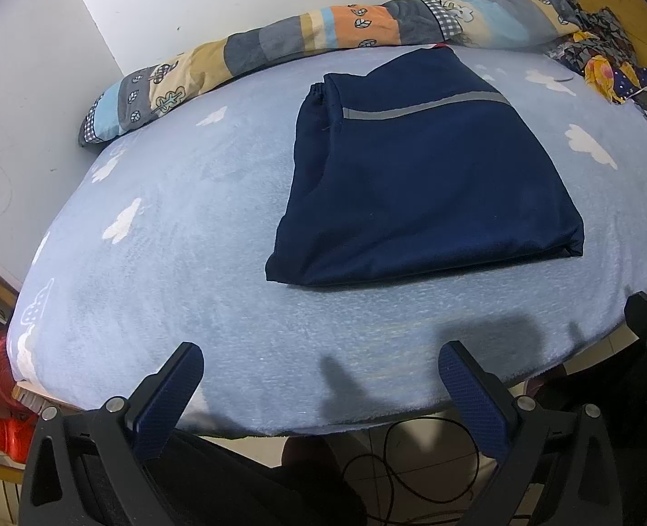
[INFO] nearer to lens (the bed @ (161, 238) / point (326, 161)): Point (326, 161)
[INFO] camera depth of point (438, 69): 275 mm
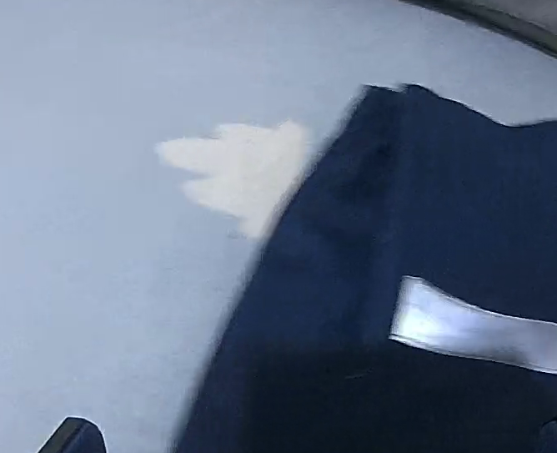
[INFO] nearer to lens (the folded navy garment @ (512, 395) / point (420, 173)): The folded navy garment @ (512, 395)
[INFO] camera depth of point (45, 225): 203 mm
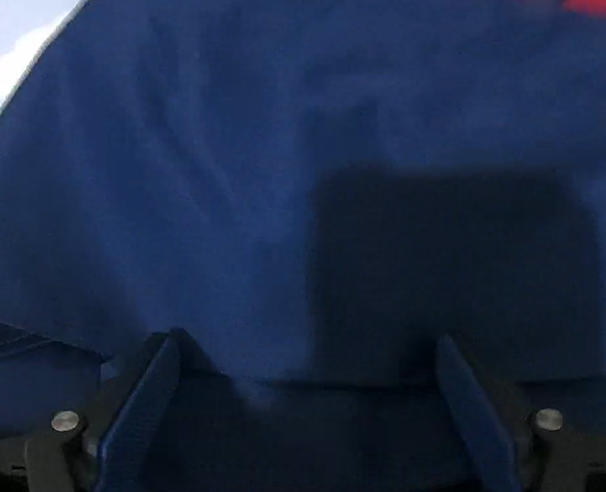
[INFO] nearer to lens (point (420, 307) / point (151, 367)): Point (151, 367)
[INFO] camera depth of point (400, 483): 97 mm
